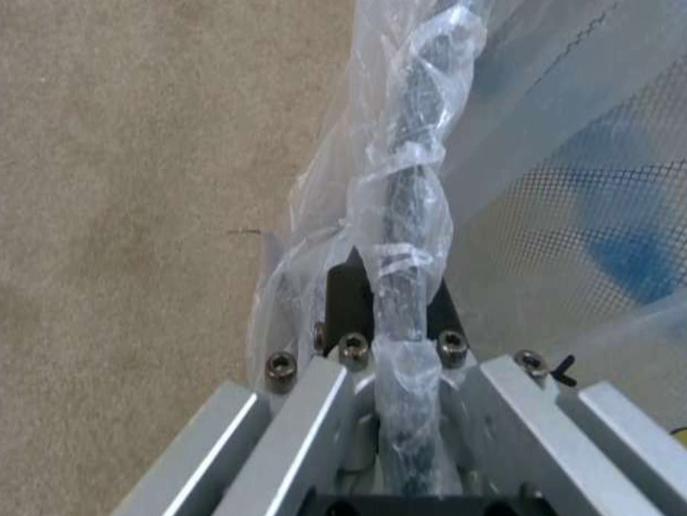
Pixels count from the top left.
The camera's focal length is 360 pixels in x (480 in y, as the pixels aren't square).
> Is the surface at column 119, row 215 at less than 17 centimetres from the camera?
No.
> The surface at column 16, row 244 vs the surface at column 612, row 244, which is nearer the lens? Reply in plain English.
The surface at column 612, row 244, by the look of it.
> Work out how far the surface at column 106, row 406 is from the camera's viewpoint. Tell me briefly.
That's 34.9 centimetres.
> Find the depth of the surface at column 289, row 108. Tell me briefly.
48.8 centimetres or so.
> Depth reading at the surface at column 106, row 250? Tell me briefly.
I'd say 38.6 centimetres.
